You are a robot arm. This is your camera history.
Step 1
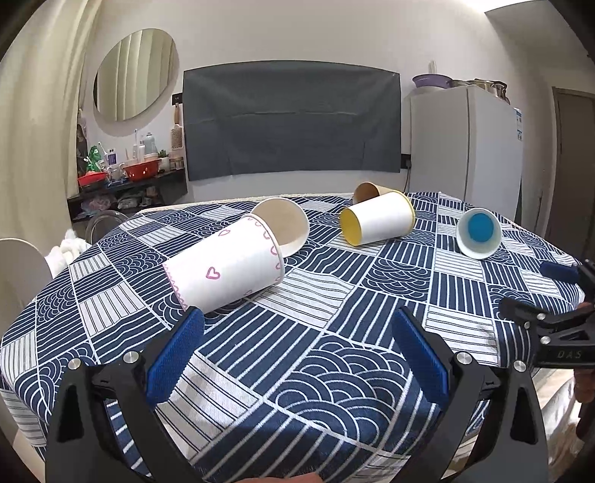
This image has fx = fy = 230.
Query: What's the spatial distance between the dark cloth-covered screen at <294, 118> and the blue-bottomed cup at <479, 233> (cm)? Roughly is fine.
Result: 99
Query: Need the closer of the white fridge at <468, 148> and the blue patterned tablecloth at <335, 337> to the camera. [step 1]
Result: blue patterned tablecloth
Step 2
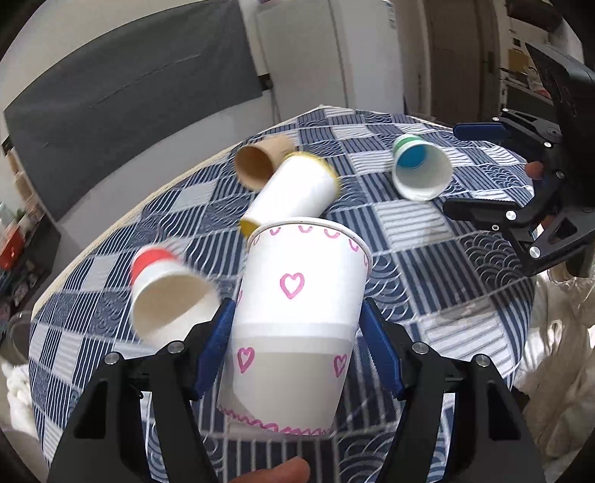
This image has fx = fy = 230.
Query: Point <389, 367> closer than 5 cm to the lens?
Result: No
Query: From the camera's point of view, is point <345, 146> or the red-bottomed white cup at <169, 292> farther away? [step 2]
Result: point <345, 146>
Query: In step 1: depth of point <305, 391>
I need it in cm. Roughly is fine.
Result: 12
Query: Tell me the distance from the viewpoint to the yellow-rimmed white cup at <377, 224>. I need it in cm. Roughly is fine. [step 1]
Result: 29
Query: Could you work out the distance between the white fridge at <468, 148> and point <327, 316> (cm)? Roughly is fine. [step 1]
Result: 100
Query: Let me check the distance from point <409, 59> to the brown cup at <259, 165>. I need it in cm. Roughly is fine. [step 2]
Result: 236
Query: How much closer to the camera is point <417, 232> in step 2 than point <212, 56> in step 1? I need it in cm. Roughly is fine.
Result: 63
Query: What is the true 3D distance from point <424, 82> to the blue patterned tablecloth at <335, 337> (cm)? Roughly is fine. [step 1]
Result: 132
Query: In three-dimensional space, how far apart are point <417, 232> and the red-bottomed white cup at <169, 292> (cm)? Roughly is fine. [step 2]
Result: 24
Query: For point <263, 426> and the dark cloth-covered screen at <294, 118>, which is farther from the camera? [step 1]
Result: dark cloth-covered screen at <294, 118>
